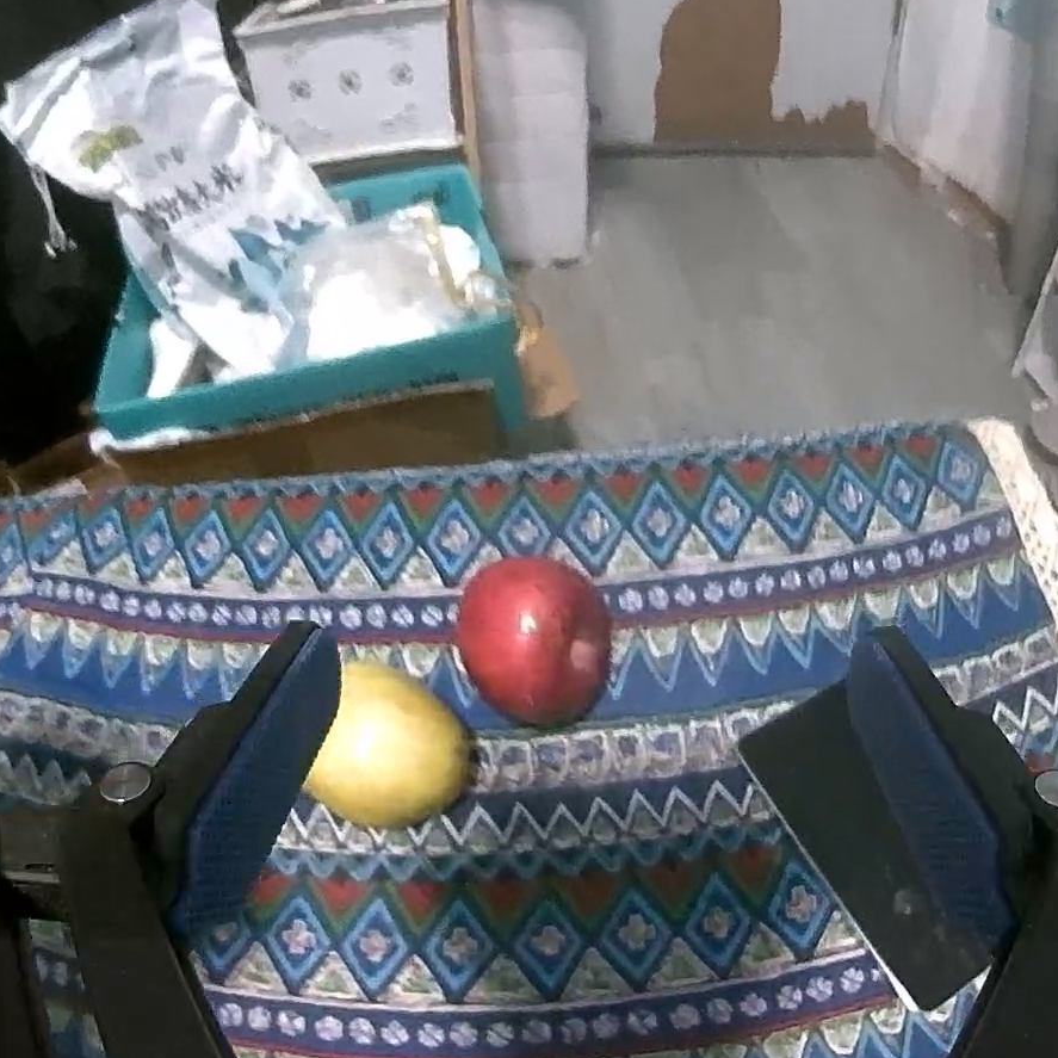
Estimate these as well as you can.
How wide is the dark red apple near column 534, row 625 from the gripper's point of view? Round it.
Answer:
approximately 7 centimeters
